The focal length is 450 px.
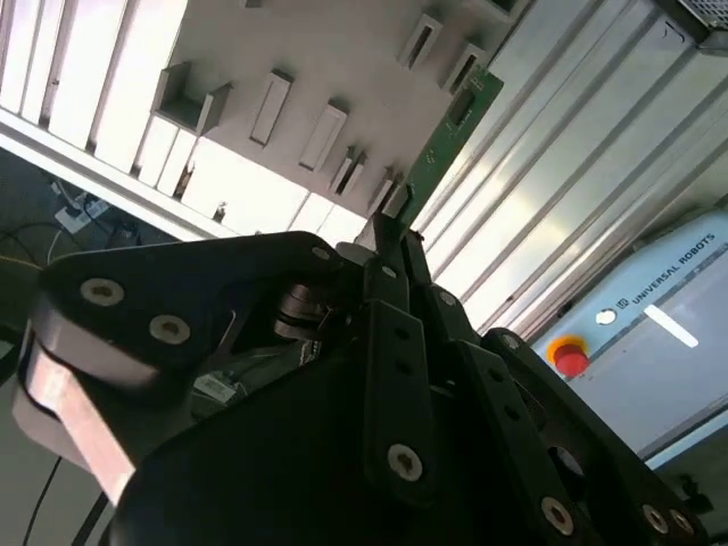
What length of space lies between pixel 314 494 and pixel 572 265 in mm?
406

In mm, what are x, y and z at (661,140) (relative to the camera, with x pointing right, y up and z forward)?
(236, 102, 351)

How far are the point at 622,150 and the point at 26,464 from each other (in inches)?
66.69

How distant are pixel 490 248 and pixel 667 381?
229 millimetres

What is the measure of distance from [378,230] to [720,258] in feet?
1.179

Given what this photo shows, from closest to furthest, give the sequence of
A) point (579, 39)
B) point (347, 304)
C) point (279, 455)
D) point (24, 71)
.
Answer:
point (279, 455) < point (347, 304) < point (579, 39) < point (24, 71)

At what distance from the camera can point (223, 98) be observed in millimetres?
335

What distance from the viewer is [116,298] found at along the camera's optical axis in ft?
0.245

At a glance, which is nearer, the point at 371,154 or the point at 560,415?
the point at 560,415

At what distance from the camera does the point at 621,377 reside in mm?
442

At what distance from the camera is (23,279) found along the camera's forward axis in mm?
1445

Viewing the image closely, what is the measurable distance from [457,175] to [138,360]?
1.121 ft

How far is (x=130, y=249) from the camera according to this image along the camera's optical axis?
8.6 cm

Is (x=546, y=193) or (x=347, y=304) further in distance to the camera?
(x=546, y=193)

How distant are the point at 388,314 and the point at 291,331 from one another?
27mm

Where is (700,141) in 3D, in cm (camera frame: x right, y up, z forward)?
(26.5, 10.1, 35.0)

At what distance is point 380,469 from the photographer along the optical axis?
0.062 m

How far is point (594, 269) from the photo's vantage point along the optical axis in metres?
0.413

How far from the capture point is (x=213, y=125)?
1.126 feet

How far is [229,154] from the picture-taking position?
0.378 metres

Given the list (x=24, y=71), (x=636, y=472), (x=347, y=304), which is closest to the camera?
(x=636, y=472)

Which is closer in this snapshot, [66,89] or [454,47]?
[454,47]

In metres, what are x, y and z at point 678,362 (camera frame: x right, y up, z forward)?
(0.305, -0.089, 0.430)
